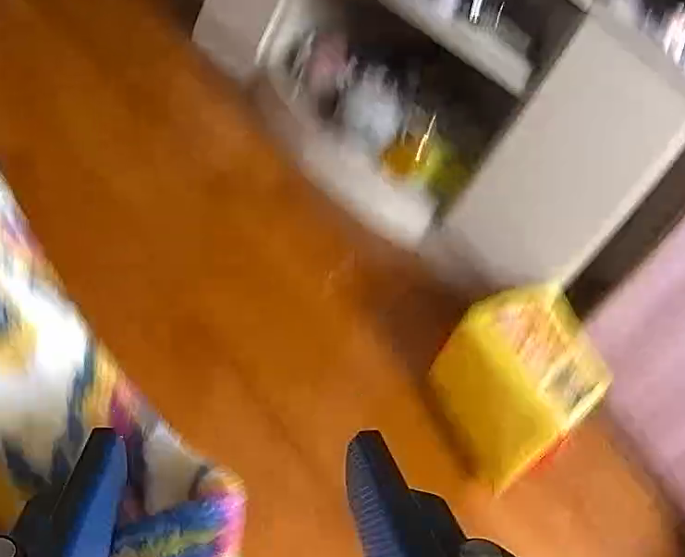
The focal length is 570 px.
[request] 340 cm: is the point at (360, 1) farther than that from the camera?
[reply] no
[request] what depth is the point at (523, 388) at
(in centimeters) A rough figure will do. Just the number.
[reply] 77
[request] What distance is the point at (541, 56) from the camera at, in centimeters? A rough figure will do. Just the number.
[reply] 105
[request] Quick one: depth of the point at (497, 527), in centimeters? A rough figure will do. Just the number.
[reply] 81
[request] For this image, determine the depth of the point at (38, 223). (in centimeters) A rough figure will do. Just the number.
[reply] 83
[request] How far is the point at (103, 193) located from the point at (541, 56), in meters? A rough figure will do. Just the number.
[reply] 0.89
